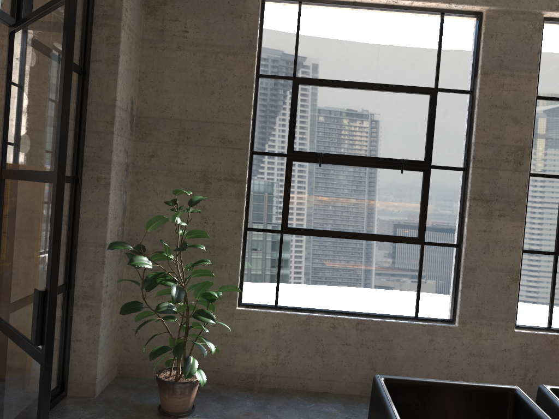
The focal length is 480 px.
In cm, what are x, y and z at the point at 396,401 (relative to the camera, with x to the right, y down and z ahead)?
(55, 90, 227)

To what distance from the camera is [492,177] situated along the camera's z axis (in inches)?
152

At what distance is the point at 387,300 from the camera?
3.97 meters

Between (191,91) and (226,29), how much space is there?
562 millimetres

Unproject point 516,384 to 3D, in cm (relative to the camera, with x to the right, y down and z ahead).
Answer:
(191, 141, 390)

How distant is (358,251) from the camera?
13.0ft

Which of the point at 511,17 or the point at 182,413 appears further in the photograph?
the point at 511,17

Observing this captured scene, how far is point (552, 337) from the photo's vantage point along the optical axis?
389 cm

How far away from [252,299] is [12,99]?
2300mm

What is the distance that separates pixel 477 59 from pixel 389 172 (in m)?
1.15

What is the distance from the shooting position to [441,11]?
3.88 metres

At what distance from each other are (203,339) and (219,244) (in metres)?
0.89

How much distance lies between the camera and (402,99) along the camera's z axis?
3.93 meters

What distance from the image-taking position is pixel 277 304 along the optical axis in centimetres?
396

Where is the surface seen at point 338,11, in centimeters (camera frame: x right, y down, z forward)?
(48, -160, 391)

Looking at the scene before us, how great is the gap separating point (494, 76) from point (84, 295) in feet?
11.6

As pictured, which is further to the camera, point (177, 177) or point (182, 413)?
point (177, 177)

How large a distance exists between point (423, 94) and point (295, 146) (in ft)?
3.67

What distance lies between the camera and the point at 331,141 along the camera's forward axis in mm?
3937

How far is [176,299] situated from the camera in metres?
3.18
